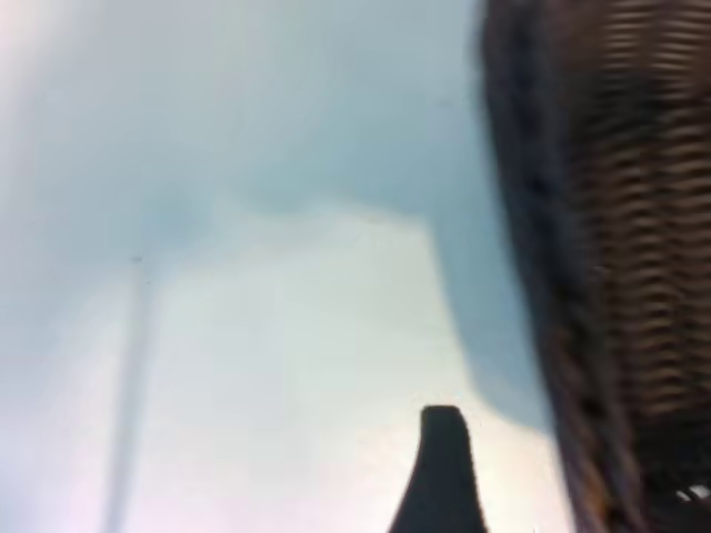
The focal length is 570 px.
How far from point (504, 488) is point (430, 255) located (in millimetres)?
100

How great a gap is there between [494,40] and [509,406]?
14.3cm

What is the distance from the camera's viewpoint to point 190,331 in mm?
230

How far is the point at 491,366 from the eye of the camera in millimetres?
230

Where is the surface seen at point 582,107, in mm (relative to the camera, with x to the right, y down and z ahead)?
(85, -56, 222)

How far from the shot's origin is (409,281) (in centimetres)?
22.7

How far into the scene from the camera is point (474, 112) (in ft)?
0.73

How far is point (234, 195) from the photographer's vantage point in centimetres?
22.4

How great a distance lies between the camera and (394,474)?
23.5 centimetres

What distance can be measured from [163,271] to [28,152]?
0.07 m

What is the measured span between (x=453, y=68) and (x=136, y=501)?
21.5 centimetres

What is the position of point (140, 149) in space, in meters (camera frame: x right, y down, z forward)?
(-0.086, -0.040, 0.223)

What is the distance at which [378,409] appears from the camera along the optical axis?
0.23m

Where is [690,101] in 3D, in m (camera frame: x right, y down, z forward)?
(0.126, -0.058, 0.222)

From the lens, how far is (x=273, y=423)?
233mm

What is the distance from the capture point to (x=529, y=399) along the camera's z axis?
23.2 centimetres

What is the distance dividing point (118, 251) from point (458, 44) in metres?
0.15

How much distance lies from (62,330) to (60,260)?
0.03 meters
